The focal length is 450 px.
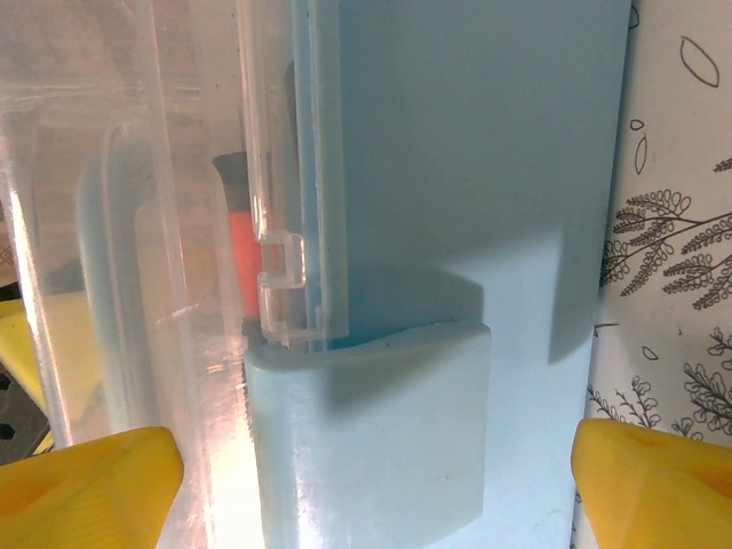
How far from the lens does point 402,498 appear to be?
8.8cm

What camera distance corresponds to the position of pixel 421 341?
83mm

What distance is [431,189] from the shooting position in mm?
83

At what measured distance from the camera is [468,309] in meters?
0.09

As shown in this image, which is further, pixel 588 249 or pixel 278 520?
pixel 588 249

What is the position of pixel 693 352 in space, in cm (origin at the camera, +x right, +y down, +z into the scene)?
(6.4, 1.6, 8.7)

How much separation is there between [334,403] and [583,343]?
7.2 cm

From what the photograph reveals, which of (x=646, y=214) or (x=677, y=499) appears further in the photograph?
(x=646, y=214)

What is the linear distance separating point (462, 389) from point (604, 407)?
0.05 meters

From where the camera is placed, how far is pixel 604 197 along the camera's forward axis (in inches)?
4.13

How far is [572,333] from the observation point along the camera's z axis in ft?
0.36

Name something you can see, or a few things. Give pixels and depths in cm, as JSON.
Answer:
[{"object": "pale blue latch", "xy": [366, 435], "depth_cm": 8.0}]

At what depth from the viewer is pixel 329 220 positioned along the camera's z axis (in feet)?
0.25

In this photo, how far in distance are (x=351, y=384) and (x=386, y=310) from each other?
0.01 meters

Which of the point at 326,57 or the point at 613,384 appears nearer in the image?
the point at 326,57

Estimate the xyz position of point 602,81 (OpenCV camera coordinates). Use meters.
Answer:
(0.051, -0.042, 0.096)

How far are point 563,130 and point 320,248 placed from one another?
0.191 ft

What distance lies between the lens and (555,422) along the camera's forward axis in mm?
115
